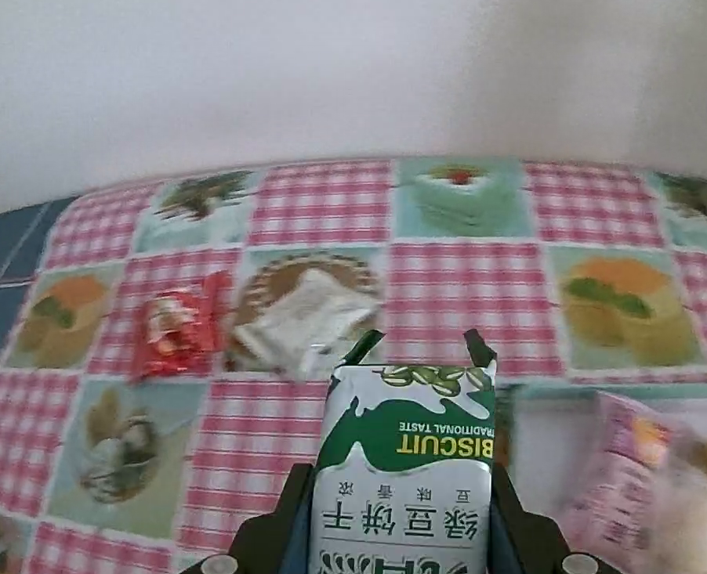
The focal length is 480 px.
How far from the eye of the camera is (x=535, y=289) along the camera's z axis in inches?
13.46

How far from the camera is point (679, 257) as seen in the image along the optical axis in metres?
0.35

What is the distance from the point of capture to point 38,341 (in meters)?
0.38

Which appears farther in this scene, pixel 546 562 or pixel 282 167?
pixel 282 167

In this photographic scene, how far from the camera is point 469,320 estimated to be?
33.2cm

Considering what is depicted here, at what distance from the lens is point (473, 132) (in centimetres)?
44.2

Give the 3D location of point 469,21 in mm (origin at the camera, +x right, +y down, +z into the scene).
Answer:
(94, -237, 369)

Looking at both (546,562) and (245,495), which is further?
(245,495)

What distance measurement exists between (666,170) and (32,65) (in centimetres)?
70.6

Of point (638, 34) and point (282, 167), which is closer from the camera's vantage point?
point (638, 34)

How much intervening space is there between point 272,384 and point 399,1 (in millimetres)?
332

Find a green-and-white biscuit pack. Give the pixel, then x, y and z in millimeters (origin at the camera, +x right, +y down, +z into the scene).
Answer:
[405,487], at (11, 43, 96)

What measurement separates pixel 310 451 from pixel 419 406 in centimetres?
19.6

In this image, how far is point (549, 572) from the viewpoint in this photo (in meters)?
0.07

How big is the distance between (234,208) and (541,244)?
267 millimetres

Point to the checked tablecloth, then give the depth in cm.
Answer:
(458, 285), 35.3 cm

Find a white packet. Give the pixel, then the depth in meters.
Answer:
(304, 322), 0.326 meters

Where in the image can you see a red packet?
(181, 324)

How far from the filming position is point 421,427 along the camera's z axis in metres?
0.10

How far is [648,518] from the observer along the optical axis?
0.19 m

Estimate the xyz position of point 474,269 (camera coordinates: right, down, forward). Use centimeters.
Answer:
(9.2, -1.4, 36.0)
